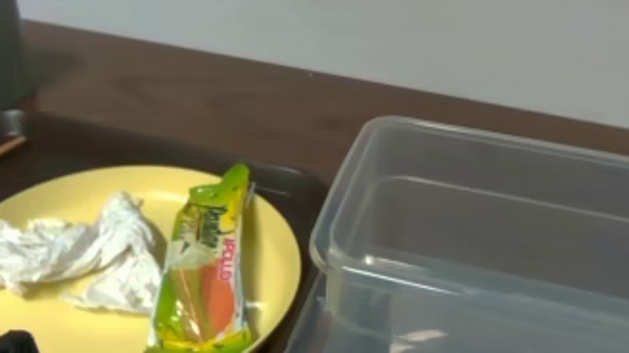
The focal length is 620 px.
The depth of pixel (8, 148) is 0.45 m.
Pixel (528, 334) appears at a camera distance of 0.22 m.
The distance from pixel (8, 148) to pixel (468, 89) is 0.40 m.
The distance from the camera to pixel (468, 89) is 0.60 m.
